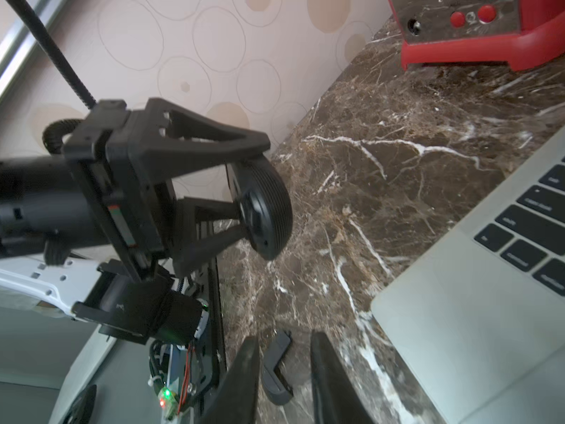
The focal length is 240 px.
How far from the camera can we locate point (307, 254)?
298mm

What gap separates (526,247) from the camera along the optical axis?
15.3cm

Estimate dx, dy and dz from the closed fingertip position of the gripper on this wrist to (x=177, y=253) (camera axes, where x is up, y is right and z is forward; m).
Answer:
(0.023, -0.077, 0.076)

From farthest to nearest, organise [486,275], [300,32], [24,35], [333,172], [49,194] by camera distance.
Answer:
[300,32] → [24,35] → [333,172] → [486,275] → [49,194]

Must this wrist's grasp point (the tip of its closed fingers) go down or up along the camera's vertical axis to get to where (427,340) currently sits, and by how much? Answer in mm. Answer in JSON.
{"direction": "down", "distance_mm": 34}

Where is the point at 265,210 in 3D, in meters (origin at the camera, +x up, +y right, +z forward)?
(0.001, -0.010, 0.138)

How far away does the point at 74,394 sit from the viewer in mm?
560

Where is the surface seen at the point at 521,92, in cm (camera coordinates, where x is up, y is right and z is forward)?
(10.3, 22.2, 21.7)

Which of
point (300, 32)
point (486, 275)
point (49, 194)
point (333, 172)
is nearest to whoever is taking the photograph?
point (49, 194)

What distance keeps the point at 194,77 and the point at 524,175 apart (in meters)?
0.537

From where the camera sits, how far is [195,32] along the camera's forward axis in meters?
0.462

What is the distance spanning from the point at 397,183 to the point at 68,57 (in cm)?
57.8

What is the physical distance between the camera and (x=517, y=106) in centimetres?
21.3

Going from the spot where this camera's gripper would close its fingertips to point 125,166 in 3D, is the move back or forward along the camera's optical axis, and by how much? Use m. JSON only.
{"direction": "forward", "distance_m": 0.018}

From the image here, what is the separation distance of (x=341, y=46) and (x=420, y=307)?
0.569m

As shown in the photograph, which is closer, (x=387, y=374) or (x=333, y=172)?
(x=387, y=374)

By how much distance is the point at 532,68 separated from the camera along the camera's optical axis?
0.681ft

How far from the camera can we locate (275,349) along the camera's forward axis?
0.839ft

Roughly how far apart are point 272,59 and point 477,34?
0.392 metres

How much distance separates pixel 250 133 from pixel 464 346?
0.189 metres

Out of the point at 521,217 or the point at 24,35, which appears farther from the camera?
the point at 24,35

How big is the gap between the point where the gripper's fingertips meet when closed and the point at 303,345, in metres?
0.162

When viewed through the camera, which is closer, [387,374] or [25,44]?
[387,374]

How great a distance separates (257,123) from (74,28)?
354 millimetres

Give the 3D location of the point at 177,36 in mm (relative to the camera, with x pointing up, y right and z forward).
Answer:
(315, -203, 456)

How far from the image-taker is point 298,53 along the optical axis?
1.743 feet

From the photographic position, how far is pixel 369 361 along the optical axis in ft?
0.626
